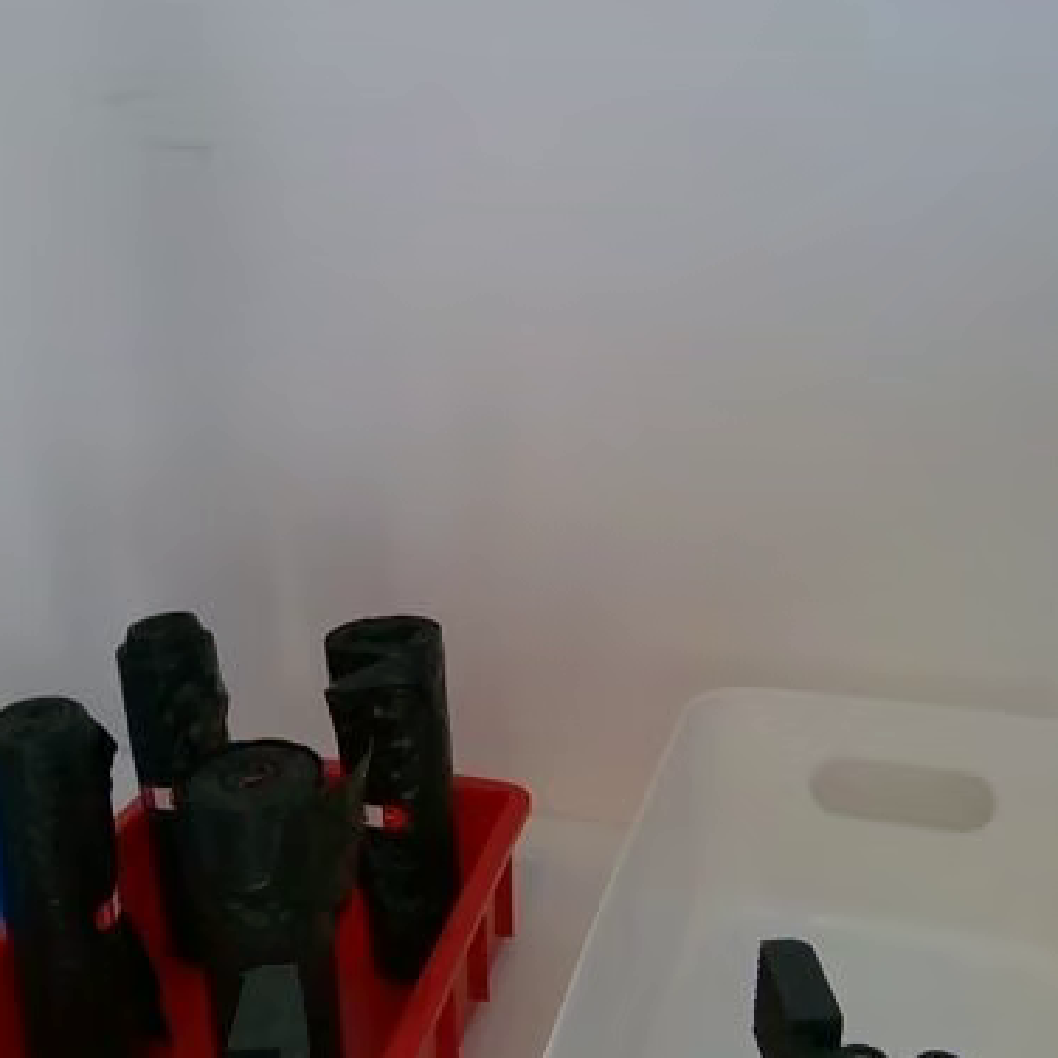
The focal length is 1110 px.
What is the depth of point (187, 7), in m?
0.52
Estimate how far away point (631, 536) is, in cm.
55.8
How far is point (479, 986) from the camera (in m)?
0.48
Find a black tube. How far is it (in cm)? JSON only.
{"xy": [386, 662], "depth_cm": 42.8}
